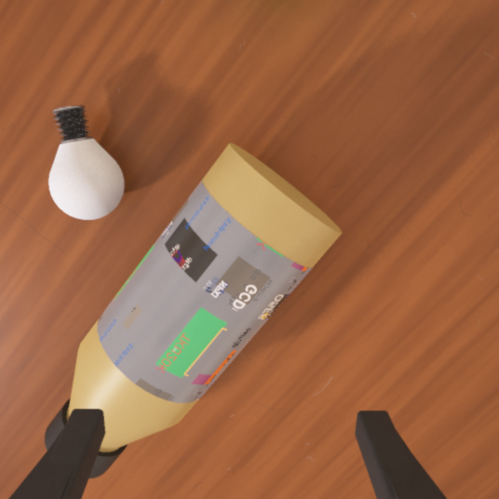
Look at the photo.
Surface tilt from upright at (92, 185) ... 61 deg
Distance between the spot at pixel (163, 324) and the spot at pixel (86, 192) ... 5.4 cm
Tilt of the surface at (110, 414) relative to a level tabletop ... 22 deg
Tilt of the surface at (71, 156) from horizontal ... 32 deg
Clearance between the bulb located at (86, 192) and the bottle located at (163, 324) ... 2.1 cm
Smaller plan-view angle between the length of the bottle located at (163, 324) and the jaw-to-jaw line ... 53 deg
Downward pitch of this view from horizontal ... 75 deg
